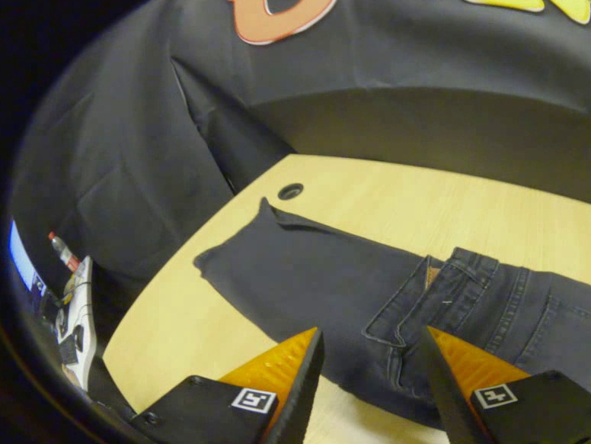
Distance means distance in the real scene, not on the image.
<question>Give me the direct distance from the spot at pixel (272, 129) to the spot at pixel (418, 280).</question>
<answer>19.1 inches</answer>
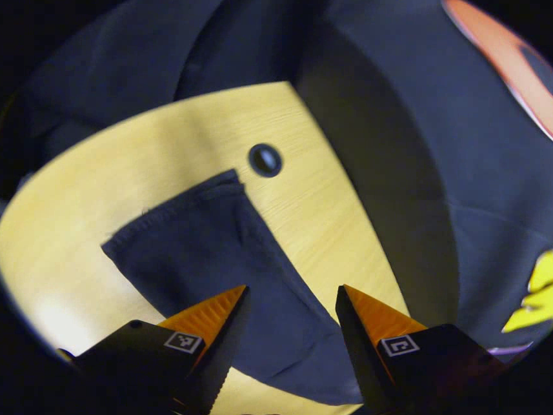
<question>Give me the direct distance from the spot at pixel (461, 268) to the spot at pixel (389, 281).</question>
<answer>11.0 inches</answer>
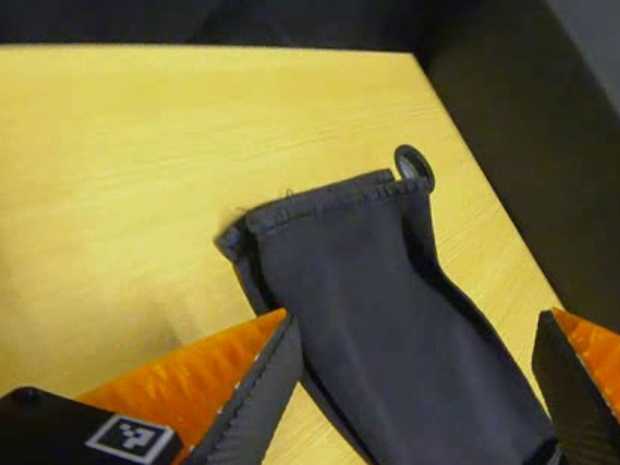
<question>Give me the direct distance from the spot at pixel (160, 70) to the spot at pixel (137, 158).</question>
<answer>3.0 inches</answer>
